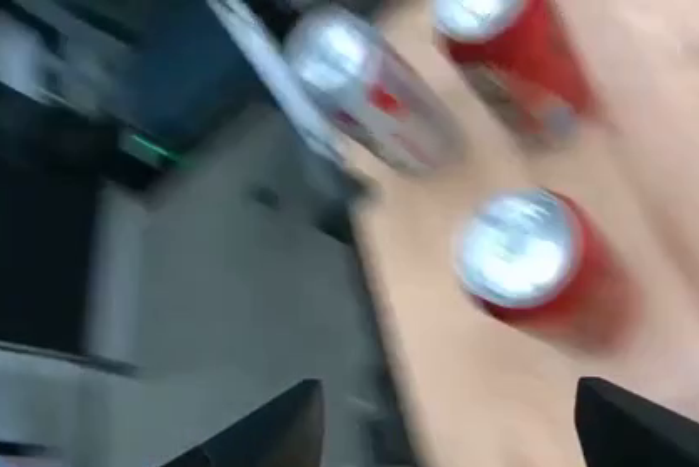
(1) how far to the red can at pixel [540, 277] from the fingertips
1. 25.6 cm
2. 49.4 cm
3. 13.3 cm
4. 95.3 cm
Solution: 3
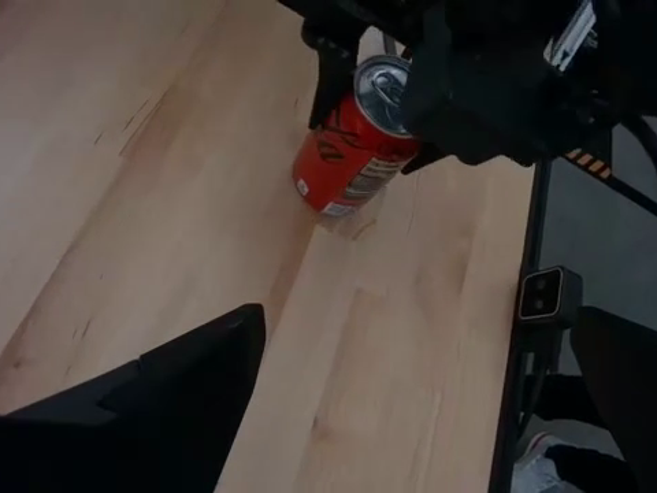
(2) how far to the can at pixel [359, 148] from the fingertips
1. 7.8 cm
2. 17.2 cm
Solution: 2
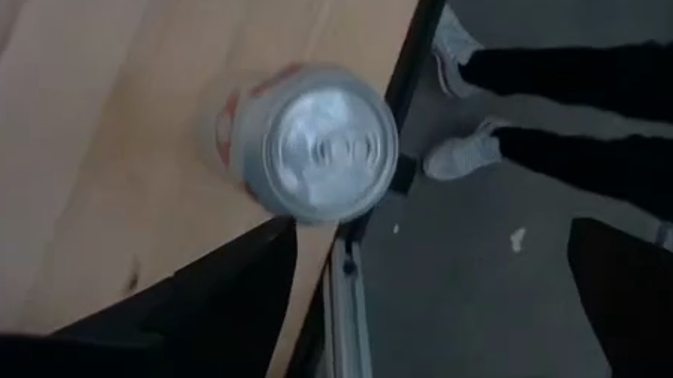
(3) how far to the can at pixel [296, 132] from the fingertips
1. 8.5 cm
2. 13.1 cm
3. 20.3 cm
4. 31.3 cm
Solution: 1
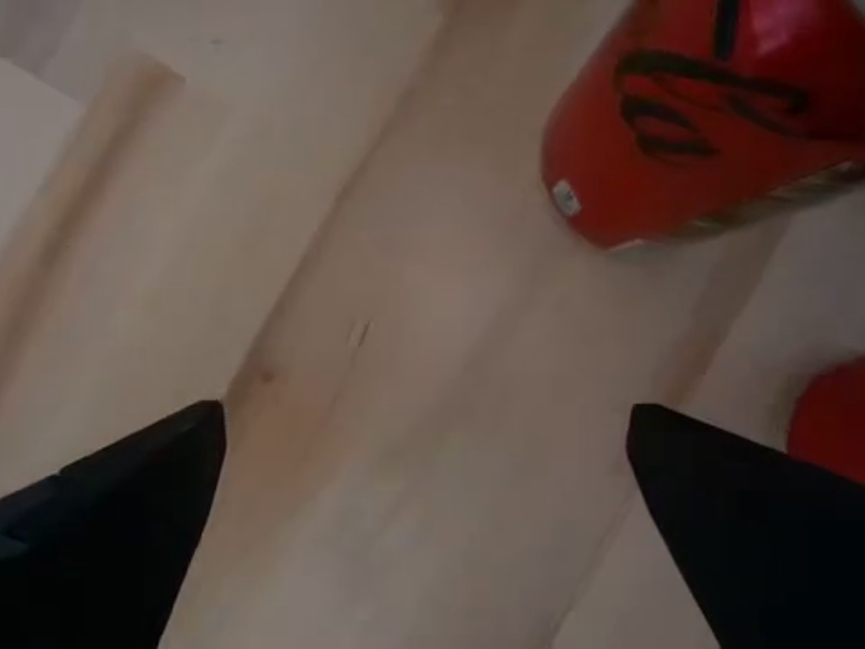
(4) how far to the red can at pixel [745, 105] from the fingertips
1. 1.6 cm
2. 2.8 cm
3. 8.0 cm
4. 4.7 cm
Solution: 3
